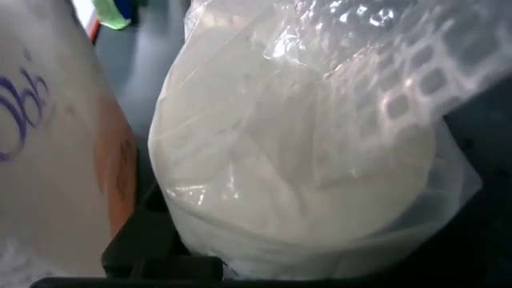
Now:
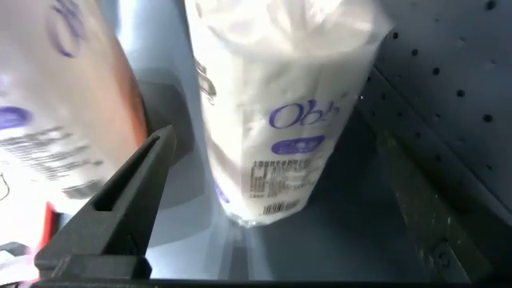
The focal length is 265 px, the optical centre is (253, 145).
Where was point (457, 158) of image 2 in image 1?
out of view
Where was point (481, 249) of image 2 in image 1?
on the gripper
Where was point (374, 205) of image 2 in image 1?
out of view
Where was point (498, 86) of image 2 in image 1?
out of view
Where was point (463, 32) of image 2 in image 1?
out of view
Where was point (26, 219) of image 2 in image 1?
out of view
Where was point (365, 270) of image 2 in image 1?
out of view
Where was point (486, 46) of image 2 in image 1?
out of view
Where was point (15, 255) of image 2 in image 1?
out of view
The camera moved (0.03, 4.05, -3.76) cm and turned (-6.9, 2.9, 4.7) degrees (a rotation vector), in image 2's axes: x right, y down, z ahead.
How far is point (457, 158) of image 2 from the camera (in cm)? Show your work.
In image 1: out of view, so can't triangulate
Depth ~ 18.8 cm
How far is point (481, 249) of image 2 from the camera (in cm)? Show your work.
In image 1: it moves with the camera, so can't triangulate
Depth ~ 6.9 cm
